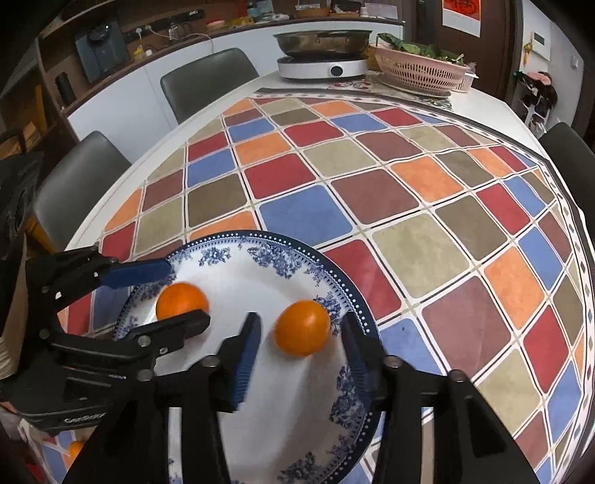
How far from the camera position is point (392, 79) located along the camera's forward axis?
380 mm

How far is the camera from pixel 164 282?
173mm

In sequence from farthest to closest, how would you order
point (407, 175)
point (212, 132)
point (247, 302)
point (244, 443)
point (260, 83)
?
point (260, 83) → point (212, 132) → point (407, 175) → point (247, 302) → point (244, 443)

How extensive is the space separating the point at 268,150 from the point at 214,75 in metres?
0.599

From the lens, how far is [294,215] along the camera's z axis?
207 mm

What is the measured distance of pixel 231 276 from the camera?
17.3cm

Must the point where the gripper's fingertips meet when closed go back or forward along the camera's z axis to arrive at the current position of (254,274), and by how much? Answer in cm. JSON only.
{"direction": "forward", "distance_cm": 4.1}

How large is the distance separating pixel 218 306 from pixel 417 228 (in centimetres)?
17.7

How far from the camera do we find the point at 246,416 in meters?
0.119

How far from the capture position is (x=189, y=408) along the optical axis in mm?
53

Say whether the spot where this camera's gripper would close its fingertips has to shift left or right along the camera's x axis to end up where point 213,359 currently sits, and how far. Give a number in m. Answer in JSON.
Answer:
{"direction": "left", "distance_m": 0.036}

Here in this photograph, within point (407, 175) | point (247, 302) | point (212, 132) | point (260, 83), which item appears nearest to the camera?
point (247, 302)

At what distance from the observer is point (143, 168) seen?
1.060ft

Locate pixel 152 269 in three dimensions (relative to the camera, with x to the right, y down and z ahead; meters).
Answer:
(-0.112, 0.010, 0.148)

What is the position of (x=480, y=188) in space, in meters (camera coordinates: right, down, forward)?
(0.214, -0.081, 0.203)

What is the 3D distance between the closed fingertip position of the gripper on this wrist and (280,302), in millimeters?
33

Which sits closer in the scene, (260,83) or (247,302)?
(247,302)

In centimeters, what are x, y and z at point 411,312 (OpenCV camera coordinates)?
(7.8, 3.9, 14.6)

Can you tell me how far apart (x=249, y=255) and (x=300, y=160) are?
0.465ft

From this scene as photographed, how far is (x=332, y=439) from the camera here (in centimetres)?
10.0

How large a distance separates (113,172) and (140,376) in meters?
0.783

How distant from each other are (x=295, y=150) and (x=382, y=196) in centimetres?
13.1

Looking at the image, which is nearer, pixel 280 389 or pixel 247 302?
pixel 280 389

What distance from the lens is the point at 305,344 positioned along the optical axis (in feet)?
0.403

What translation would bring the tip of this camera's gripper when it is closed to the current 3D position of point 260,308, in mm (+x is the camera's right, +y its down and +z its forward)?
(-30, 0, 29)

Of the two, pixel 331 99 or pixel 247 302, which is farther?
pixel 331 99

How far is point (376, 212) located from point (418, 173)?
0.287 ft
